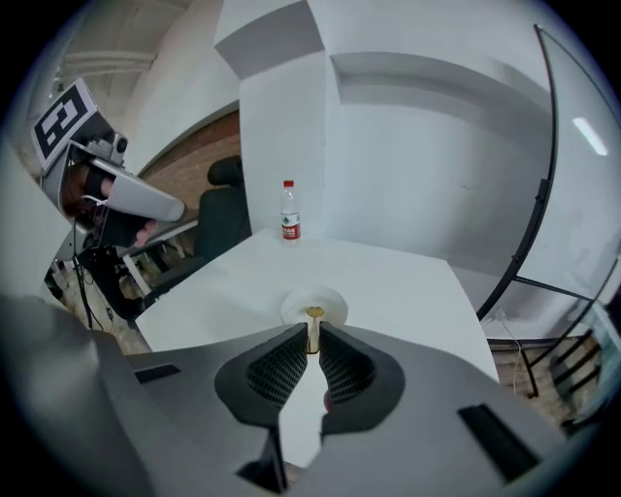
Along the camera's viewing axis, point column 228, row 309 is 29 centimeters out.
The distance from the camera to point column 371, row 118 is 46 centimeters.
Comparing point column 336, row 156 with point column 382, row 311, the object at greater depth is point column 336, row 156.
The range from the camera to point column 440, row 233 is 56 centimeters.
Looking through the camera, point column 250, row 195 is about 66 centimeters away.
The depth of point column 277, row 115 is 44 centimeters.
